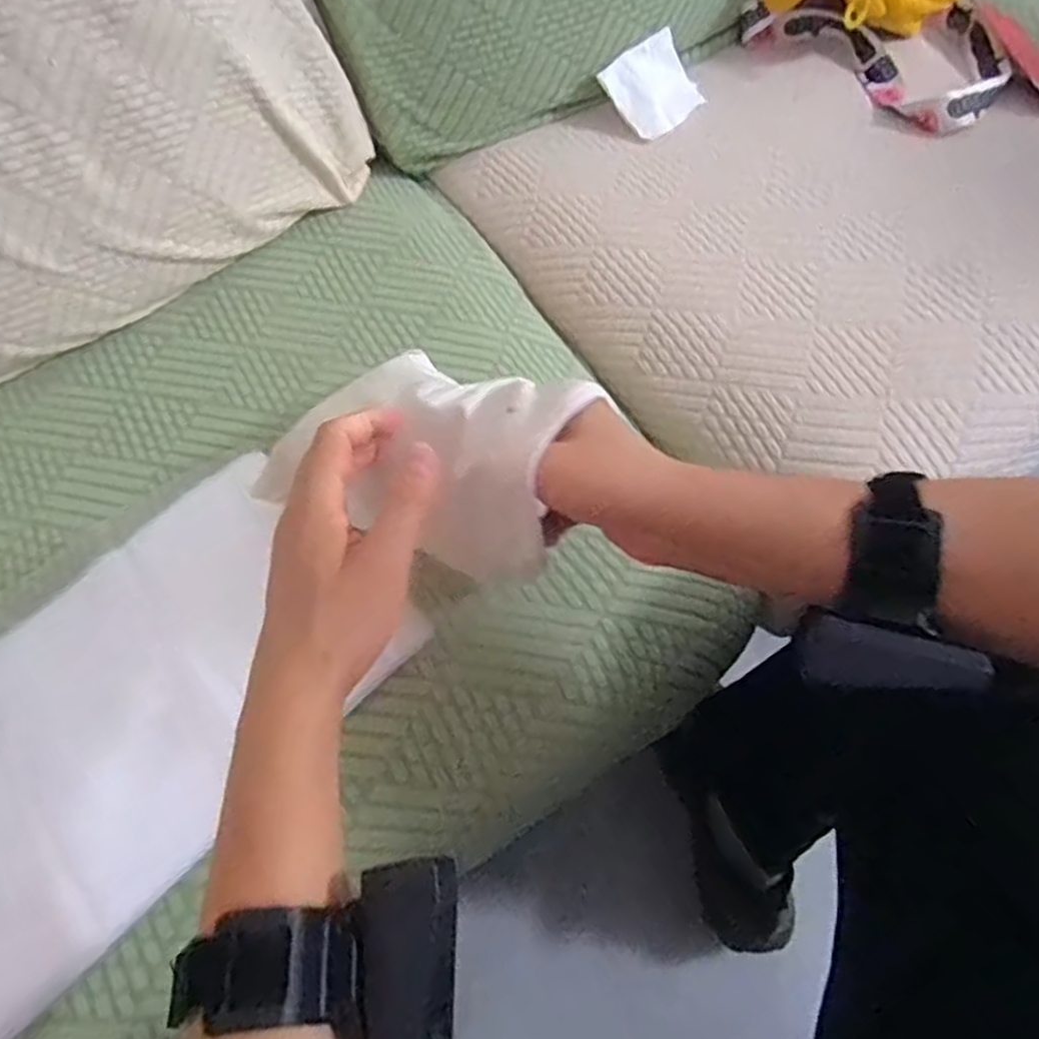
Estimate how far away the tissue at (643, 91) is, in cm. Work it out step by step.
Edge pixels: (628, 49), (677, 128)
True size ~ 9.4 cm
Apparent size = sqrt((677 - 628)**2 + (128 - 49)**2) = 93 px
Focal length ~ 720 px
Distance from the camera = focal length * true size / apparent size = 720 * 9.4 / 93 = 72.8 cm
